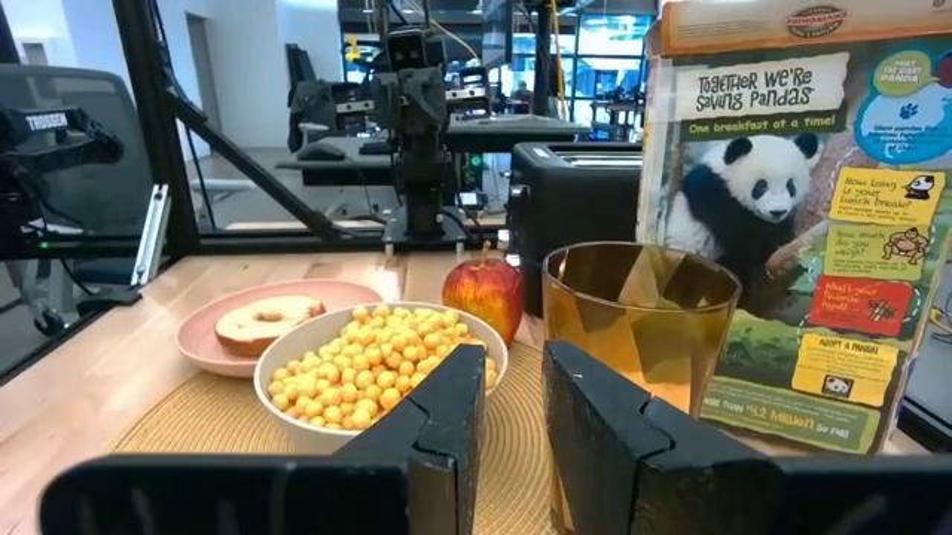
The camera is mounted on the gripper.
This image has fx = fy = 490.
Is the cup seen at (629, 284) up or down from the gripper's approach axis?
down
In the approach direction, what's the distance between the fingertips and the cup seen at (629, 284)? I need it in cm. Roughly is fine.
16 centimeters
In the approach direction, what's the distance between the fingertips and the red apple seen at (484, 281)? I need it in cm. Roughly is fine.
31 centimeters
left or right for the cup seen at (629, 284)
right
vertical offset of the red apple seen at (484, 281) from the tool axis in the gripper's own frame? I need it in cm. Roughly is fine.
11 centimeters down
